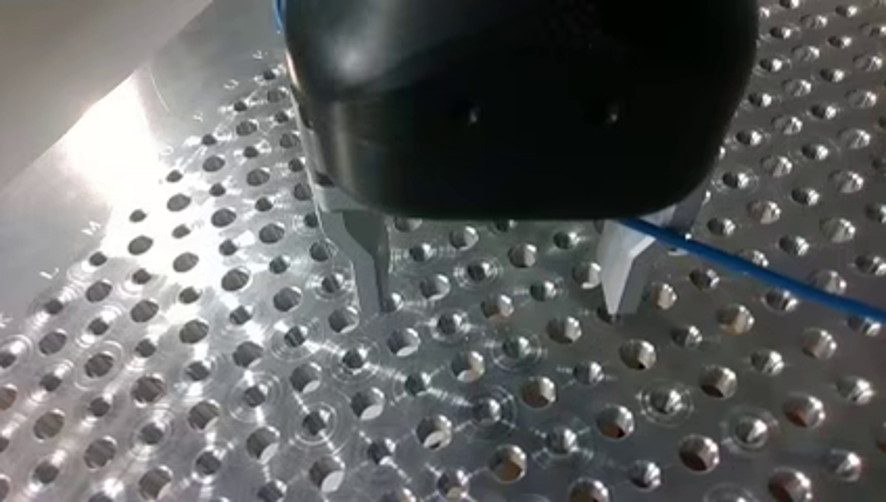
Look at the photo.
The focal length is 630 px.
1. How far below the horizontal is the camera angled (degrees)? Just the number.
52
